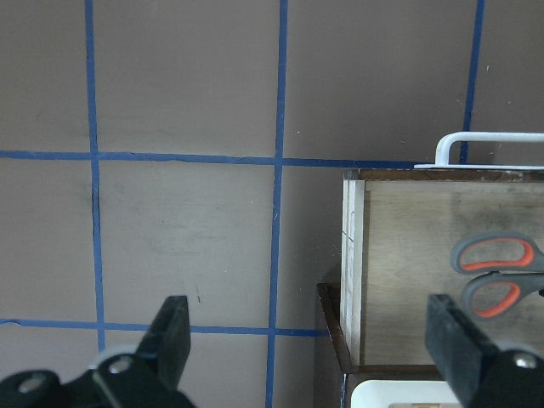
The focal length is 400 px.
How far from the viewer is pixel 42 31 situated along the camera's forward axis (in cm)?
48.9

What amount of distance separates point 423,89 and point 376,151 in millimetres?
96

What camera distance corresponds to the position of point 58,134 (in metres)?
0.510

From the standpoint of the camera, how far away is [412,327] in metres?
0.414

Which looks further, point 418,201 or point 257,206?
point 257,206

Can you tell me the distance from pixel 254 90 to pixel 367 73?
14.4cm

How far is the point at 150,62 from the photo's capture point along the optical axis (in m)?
0.496

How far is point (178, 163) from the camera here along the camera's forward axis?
1.694 ft

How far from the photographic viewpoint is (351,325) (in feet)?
1.295

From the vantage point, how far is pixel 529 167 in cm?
35.6

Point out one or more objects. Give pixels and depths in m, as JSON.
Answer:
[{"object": "scissors", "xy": [496, 271], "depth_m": 0.409}, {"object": "drawer", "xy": [353, 271], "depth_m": 0.381}]

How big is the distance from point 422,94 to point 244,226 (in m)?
0.285

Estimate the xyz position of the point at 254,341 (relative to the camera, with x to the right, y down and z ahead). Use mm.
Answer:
(-34, 193, 555)

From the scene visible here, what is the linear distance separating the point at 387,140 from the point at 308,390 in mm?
366

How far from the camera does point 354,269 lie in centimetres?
38.0

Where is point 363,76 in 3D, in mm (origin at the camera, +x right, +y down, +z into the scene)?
(107, -159, 500)

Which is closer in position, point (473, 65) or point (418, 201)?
point (418, 201)

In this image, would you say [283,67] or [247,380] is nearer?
[283,67]
